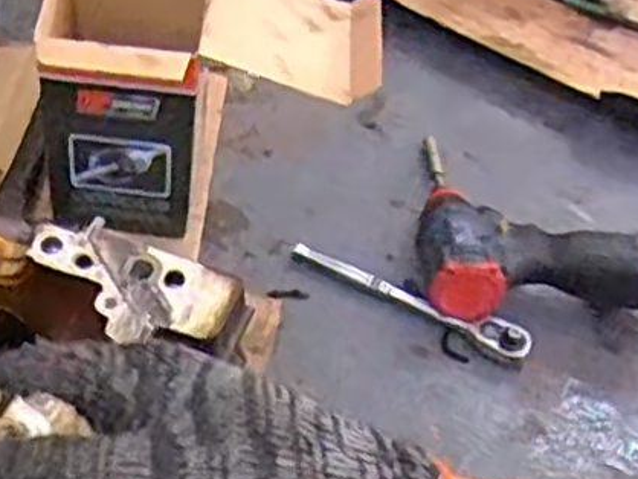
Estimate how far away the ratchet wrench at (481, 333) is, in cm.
81.4
